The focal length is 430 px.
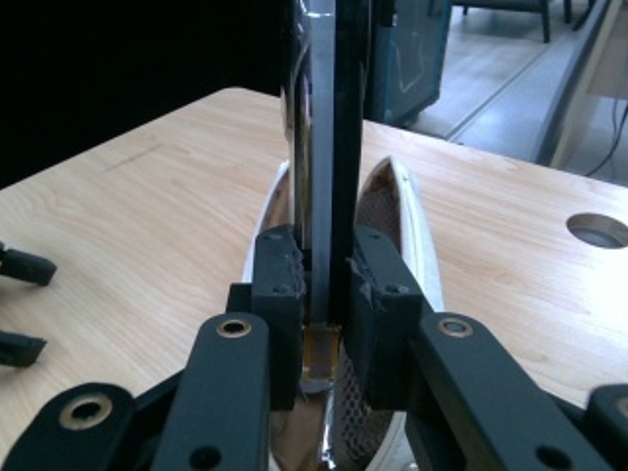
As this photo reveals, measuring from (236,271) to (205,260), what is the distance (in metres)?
0.03

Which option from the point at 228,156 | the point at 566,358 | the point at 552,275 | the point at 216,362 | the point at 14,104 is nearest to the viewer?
the point at 216,362

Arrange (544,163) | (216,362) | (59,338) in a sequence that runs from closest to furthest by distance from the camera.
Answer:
(216,362)
(59,338)
(544,163)

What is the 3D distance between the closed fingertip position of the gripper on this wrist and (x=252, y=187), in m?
0.36

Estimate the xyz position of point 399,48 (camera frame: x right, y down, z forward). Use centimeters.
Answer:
(31.8, -70.7, 162.9)

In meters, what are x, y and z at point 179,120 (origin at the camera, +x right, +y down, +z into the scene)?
(-0.194, -0.165, 0.600)

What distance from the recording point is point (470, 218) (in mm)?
403

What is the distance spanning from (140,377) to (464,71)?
2573mm

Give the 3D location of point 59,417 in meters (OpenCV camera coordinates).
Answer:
(-0.032, 0.023, 0.051)

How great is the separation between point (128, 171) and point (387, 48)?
4.124 feet

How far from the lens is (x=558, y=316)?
12.34 inches

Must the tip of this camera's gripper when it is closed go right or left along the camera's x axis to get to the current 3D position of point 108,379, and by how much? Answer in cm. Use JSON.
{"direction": "left", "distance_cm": 14.1}

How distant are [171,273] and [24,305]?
122mm

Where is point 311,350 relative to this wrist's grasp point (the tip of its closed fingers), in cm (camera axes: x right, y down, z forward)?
(-0.1, 1.9, -1.7)

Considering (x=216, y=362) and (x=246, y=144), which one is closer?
(x=216, y=362)

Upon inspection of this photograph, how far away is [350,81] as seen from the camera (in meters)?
0.08

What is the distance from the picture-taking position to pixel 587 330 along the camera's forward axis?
0.30m

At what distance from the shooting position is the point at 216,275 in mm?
355

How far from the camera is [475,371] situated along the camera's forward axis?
0.204 feet

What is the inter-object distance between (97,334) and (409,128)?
1.81 meters

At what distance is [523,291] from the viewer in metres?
0.33

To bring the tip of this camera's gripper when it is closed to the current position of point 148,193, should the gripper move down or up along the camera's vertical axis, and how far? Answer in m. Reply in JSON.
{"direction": "up", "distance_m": 0.053}

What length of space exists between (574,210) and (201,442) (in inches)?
17.35

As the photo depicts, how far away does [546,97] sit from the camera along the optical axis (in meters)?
2.14

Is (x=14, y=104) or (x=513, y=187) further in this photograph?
(x=14, y=104)

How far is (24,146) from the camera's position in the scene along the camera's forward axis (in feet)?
2.91

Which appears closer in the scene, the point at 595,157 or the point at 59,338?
the point at 59,338
